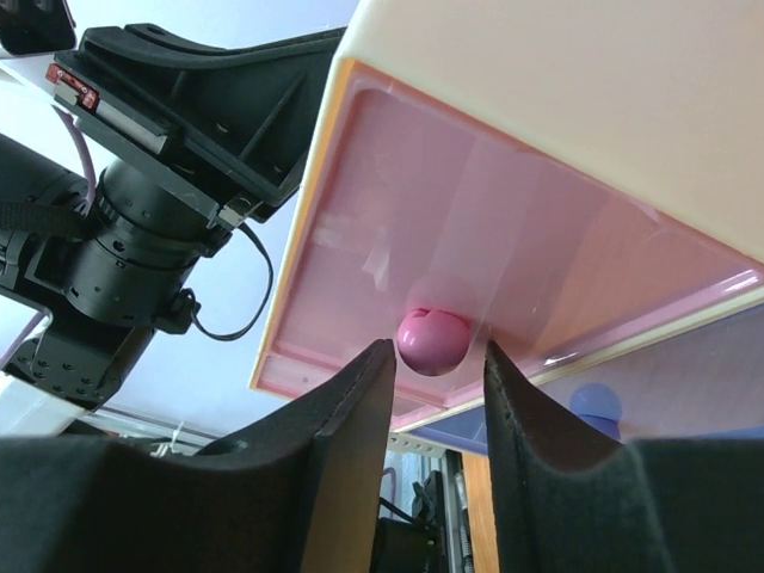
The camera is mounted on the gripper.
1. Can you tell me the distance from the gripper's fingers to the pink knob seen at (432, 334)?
Approximately 1.4 centimeters.
